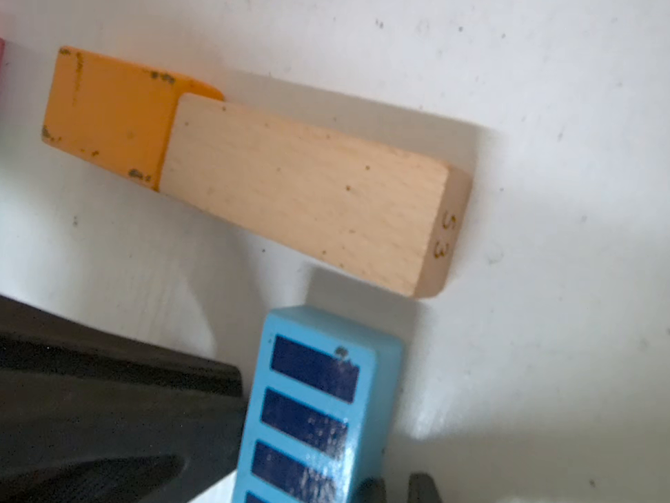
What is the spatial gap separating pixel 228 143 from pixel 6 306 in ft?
0.169

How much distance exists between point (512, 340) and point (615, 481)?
0.094 feet

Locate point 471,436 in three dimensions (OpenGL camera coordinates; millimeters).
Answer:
(28, -35, -92)

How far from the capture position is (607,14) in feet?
0.253

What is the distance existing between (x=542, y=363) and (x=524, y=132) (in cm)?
4.1

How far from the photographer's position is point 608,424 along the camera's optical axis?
78mm

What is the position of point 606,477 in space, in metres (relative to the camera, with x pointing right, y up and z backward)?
(0.049, -0.038, -0.079)

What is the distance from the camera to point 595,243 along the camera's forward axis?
78 mm

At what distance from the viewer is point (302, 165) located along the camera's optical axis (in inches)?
3.85

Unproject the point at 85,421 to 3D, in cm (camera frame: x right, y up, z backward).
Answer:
(-3.9, -2.5, -8.0)

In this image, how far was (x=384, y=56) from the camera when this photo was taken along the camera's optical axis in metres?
0.102

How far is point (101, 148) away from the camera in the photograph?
0.133m

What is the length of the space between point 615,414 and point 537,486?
20 mm

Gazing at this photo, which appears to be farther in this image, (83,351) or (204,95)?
(204,95)

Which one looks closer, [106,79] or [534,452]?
[534,452]

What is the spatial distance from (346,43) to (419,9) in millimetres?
19

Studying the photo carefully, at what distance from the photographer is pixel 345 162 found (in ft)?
0.299

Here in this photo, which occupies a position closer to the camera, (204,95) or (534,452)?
(534,452)

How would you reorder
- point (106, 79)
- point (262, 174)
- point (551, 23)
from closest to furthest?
point (551, 23)
point (262, 174)
point (106, 79)

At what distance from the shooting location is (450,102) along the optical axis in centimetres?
9.3

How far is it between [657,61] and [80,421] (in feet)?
0.362

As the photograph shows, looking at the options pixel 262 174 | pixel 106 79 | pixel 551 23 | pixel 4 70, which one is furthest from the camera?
pixel 4 70

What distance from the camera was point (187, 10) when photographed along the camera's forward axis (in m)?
0.137
